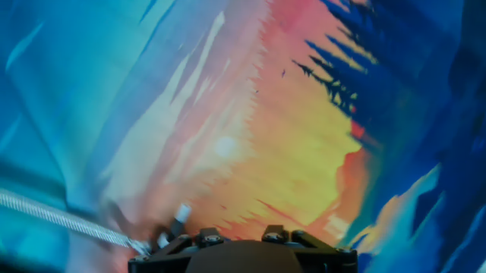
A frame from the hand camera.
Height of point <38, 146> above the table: 0.0 centimetres
